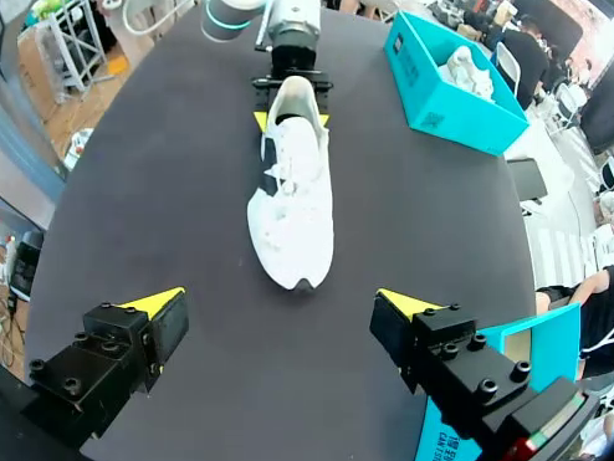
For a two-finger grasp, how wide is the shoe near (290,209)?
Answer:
approximately 3.6in
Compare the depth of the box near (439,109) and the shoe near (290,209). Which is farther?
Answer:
the box
